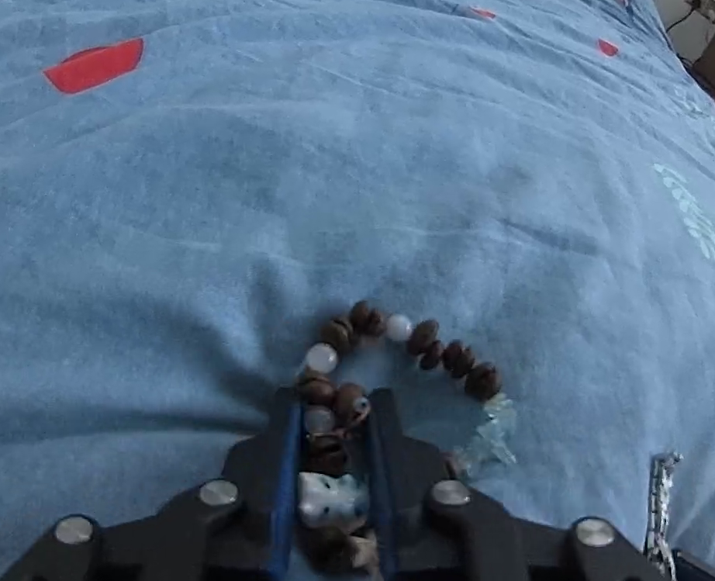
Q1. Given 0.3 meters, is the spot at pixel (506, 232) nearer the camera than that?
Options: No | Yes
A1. Yes

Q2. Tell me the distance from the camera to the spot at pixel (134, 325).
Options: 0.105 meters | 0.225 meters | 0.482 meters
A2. 0.105 meters

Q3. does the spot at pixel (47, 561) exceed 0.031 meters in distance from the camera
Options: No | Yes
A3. Yes

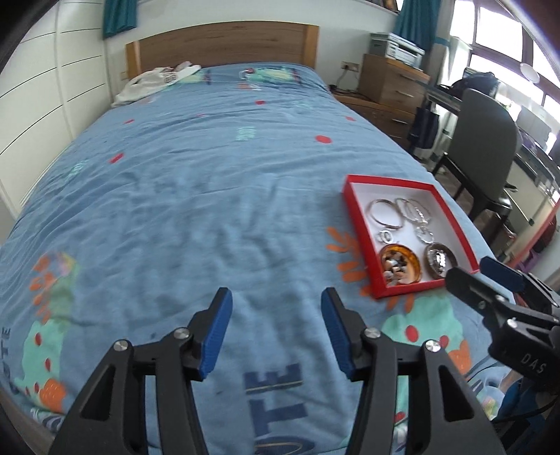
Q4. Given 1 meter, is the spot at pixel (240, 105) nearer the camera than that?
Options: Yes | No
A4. Yes

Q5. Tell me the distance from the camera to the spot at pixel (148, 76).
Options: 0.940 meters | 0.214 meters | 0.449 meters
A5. 0.940 meters

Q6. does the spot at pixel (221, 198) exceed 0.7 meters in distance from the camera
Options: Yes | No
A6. No

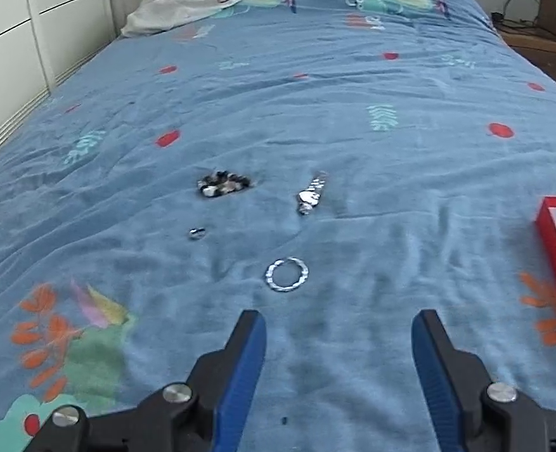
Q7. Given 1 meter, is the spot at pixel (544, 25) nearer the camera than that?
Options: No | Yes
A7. No

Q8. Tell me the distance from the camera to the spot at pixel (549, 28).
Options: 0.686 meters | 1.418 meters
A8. 1.418 meters

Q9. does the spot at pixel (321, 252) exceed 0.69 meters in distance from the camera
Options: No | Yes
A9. No

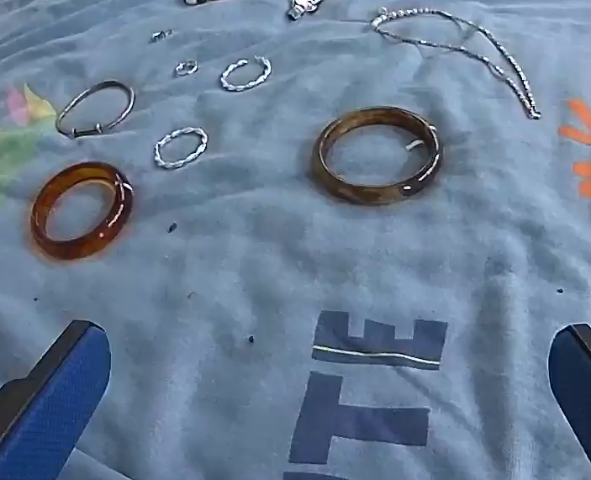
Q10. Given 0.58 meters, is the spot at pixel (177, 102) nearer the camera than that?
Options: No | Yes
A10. Yes

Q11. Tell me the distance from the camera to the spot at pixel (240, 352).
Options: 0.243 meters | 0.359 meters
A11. 0.243 meters

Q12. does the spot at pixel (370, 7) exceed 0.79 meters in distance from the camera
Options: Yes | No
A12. No

